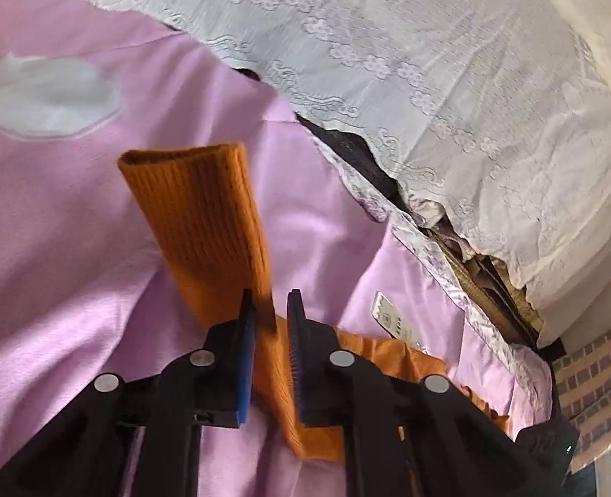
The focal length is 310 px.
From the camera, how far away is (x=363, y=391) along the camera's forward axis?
6.7 centimetres

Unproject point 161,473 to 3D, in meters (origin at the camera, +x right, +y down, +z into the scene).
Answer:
(-0.025, 0.043, 0.042)

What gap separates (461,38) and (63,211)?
614 mm

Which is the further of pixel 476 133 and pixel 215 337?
pixel 476 133

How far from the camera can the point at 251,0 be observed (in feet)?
1.259

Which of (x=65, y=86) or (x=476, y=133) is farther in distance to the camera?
(x=476, y=133)

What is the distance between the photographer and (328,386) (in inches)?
2.87

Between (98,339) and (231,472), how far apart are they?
0.309 feet

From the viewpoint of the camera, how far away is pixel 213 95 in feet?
1.025

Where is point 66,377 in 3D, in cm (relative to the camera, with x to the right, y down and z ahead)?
(-10.2, 6.0, 9.7)

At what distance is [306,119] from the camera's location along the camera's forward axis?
1.739 ft

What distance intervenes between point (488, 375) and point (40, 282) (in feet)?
2.077

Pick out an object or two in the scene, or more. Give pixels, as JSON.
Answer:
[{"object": "white lace cover", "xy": [423, 45]}]

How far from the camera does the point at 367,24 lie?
16.10 inches

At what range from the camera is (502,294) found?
0.701 meters

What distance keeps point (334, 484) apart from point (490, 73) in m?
0.640

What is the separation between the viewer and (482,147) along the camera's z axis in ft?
1.680
